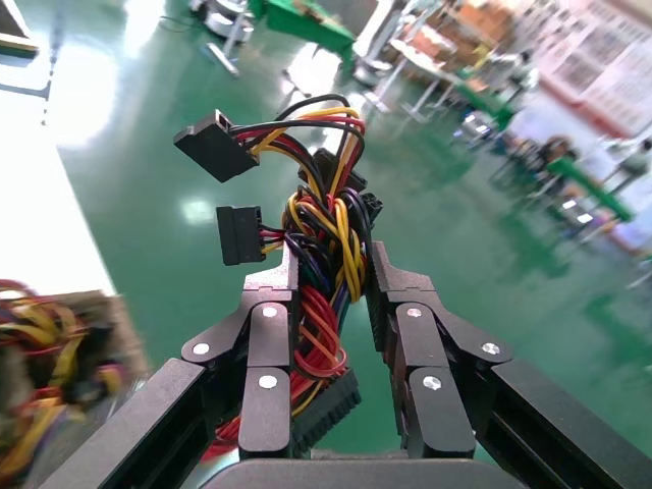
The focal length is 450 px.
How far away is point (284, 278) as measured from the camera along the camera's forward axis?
12.6cm

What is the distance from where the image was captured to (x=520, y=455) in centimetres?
8.8

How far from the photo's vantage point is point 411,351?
96 millimetres

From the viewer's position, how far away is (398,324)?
105 mm

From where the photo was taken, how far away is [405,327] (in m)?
0.10

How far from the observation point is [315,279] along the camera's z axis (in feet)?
0.46

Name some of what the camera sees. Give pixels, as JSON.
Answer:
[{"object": "wires", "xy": [320, 225]}]

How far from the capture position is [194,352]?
9.5 cm

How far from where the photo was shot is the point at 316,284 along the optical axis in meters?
0.14

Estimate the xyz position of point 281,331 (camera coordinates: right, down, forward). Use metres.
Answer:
(-0.010, 0.020, 0.102)

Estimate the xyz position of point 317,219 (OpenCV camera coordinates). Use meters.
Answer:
(-0.003, -0.008, 0.142)
